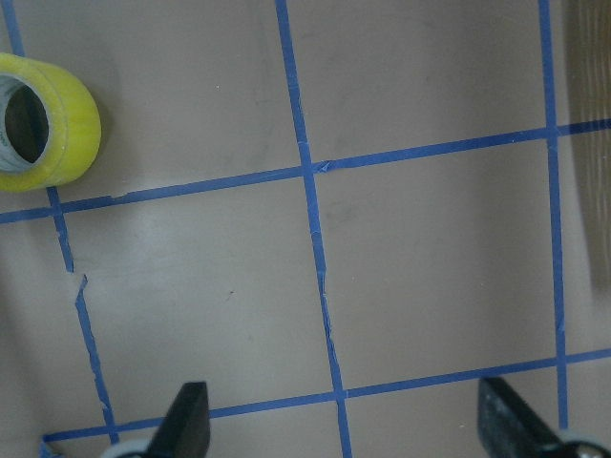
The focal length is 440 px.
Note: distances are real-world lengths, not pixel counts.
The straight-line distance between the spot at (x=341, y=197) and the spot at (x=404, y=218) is 66mm.
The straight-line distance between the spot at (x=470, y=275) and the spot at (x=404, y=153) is 141mm.
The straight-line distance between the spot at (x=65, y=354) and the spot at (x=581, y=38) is 591mm.
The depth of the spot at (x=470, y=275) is 449mm.
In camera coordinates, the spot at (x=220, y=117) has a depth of 416mm.
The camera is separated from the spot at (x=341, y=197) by 432mm.
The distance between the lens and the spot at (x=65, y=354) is 455mm.
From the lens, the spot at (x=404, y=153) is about 425mm away.
